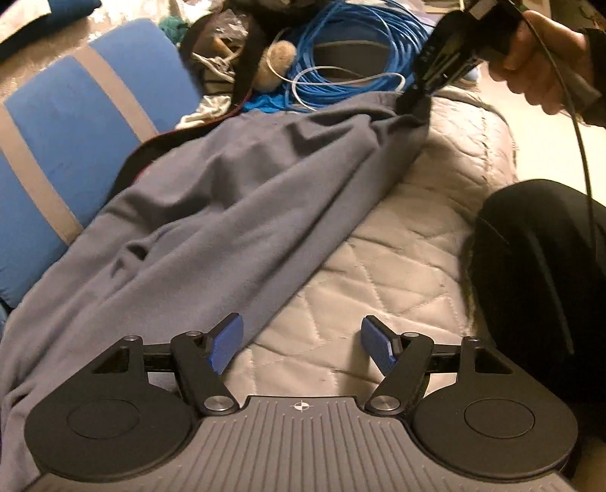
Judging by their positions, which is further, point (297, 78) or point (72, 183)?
point (297, 78)

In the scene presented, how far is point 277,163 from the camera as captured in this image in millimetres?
258

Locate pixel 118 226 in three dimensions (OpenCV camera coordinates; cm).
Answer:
(-21.9, -3.4, 28.8)

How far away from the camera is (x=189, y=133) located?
1.496 ft

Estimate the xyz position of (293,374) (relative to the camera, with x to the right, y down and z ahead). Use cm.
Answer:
(-0.4, 6.8, 15.0)

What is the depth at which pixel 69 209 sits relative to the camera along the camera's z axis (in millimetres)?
350

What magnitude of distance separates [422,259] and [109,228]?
33.6 centimetres

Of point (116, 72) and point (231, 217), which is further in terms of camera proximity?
point (116, 72)

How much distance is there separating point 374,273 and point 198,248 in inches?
4.78

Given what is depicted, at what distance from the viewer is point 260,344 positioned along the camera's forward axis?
0.166 meters

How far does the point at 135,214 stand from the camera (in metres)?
0.292

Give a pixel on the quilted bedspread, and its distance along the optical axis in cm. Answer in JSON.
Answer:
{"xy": [398, 257], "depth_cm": 18.8}

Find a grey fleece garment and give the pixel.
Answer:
(212, 212)

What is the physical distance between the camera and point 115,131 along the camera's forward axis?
391 mm

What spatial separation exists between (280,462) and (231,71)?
2.087 feet

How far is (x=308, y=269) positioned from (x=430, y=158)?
7.22 inches

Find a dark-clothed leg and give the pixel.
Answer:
(545, 288)

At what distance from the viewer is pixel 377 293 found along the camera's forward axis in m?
0.174

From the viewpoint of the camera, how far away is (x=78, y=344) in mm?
157

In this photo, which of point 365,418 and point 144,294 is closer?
point 365,418
